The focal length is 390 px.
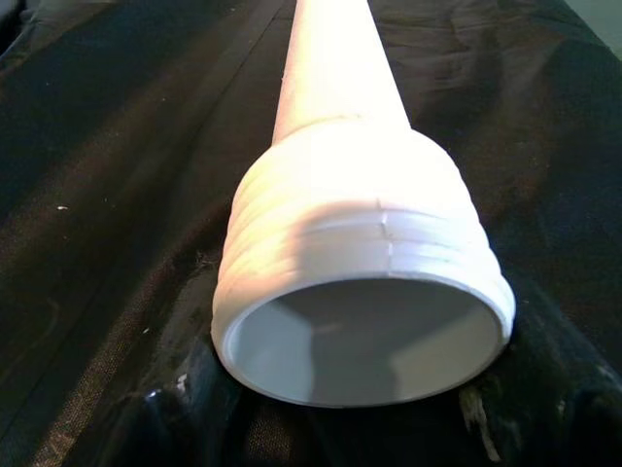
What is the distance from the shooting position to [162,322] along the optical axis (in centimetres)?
6.8

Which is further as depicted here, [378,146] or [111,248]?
[111,248]

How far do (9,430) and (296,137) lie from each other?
8.3 centimetres

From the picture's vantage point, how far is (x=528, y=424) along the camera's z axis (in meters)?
0.06

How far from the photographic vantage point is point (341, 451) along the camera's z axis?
3.01 inches

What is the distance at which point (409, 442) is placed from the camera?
7.6 centimetres

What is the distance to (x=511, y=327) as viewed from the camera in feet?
0.21

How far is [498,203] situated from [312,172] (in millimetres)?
79

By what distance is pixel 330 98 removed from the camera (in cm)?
8.7

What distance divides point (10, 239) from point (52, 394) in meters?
0.05

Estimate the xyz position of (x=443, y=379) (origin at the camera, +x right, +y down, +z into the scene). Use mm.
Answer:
(24, 28, 72)

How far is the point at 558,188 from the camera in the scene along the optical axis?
12.1cm

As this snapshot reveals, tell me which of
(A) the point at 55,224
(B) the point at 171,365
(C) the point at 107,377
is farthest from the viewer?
(A) the point at 55,224

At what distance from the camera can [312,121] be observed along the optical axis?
0.08 metres

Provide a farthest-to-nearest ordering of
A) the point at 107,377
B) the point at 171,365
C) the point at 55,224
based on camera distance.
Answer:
the point at 55,224
the point at 107,377
the point at 171,365

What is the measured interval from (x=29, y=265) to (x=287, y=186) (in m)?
0.09

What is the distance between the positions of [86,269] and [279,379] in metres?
0.07

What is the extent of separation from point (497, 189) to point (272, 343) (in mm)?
89

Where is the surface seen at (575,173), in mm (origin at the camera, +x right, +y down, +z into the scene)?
(84, -18, 125)

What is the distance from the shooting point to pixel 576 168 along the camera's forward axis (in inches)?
4.98

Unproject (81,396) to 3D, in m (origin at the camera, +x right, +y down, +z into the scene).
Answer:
(-0.051, 0.036, 0.085)

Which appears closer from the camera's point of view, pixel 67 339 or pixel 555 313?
pixel 555 313
